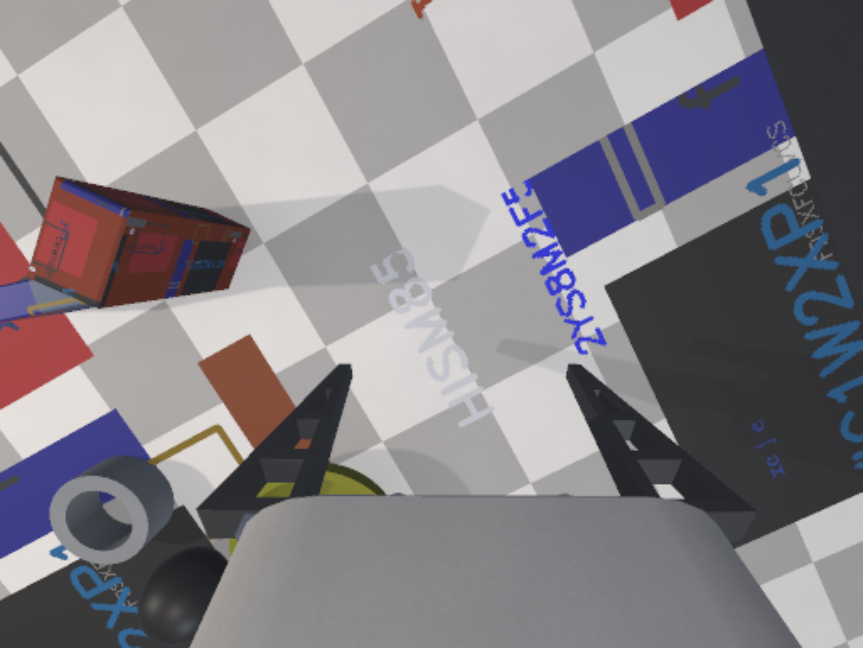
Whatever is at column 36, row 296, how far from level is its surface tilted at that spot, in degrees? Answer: 0
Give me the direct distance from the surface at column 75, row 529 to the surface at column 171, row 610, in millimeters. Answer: 66
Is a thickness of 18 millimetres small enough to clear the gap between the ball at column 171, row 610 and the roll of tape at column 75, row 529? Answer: No
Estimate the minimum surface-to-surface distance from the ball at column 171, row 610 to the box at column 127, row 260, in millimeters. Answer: 130
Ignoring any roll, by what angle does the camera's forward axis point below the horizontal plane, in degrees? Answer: 80
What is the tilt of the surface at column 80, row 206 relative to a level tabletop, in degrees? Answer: 0
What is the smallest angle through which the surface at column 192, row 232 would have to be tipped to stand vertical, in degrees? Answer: 0
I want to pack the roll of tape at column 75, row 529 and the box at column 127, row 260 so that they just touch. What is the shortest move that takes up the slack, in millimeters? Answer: 102
